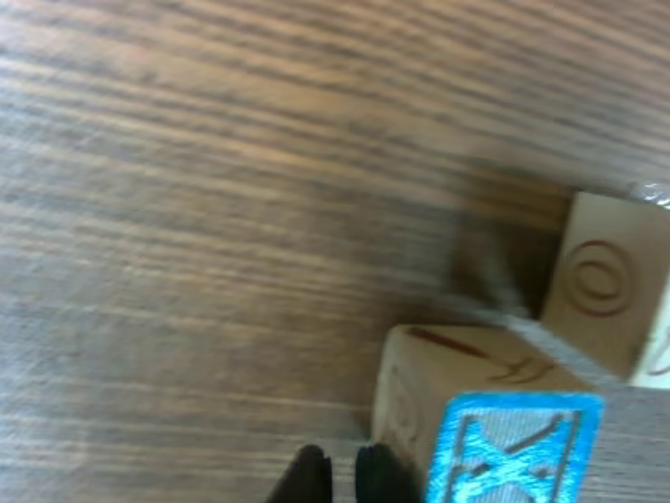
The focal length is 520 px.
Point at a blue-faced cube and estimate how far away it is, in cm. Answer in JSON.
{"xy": [485, 412], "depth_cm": 8.2}
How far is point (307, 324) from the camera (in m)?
0.10
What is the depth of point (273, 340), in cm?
10.3
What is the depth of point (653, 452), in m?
0.14
